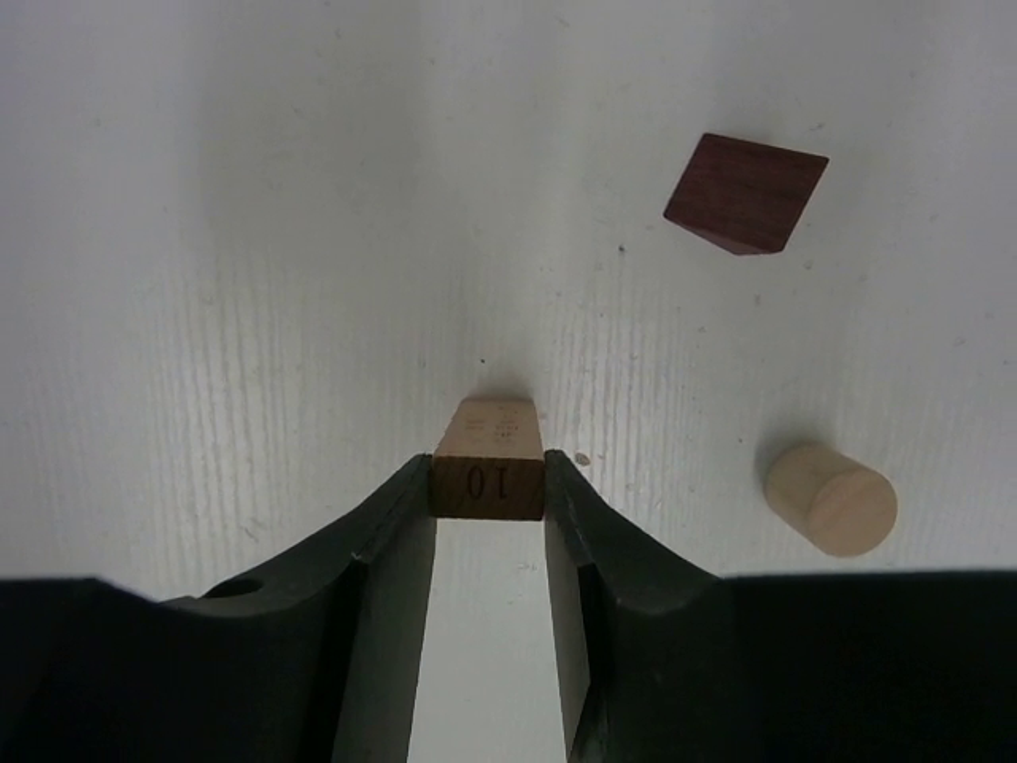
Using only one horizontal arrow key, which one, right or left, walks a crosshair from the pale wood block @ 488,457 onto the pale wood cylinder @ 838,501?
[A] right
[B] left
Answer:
[A] right
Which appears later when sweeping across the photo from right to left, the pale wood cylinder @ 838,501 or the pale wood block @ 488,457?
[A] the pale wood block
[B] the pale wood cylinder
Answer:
[A] the pale wood block
